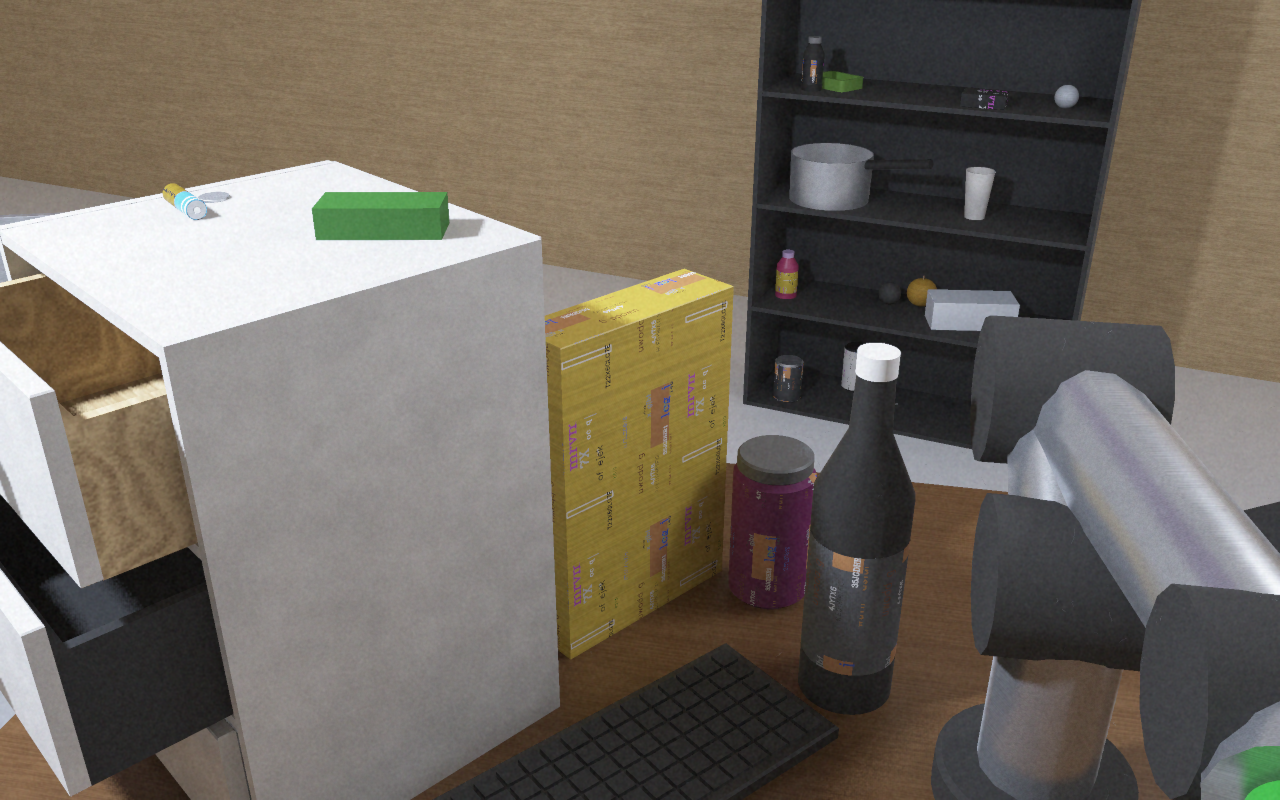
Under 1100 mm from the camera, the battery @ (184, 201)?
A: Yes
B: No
A
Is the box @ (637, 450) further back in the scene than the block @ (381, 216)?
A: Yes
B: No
A
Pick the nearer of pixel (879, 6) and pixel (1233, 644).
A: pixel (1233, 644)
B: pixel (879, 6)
A
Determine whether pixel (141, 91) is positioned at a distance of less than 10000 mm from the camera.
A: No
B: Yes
B
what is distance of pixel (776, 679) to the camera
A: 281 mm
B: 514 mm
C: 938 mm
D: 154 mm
C
